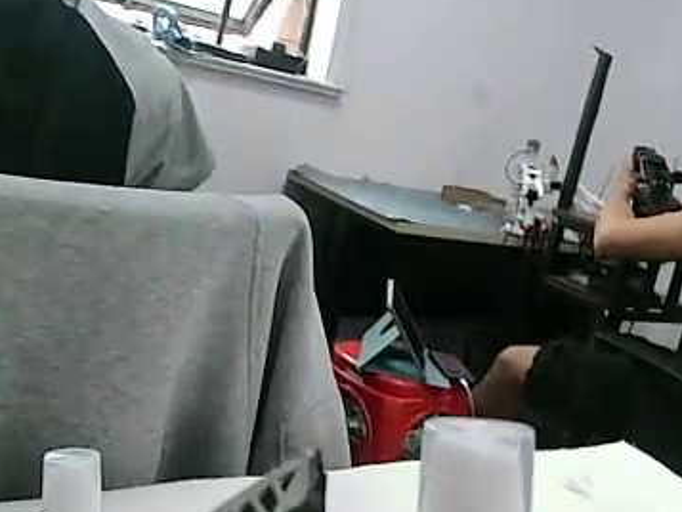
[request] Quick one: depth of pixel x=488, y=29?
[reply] ~322 cm
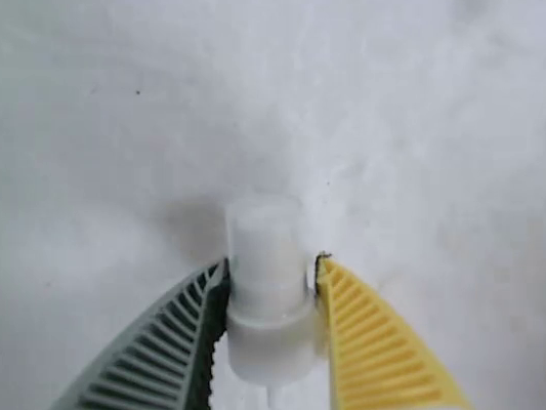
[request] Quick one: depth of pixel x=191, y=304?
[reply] ~11 cm
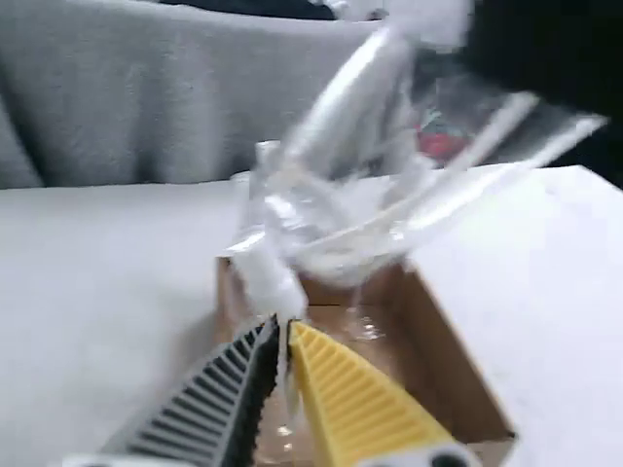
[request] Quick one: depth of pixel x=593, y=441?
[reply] ~32 cm
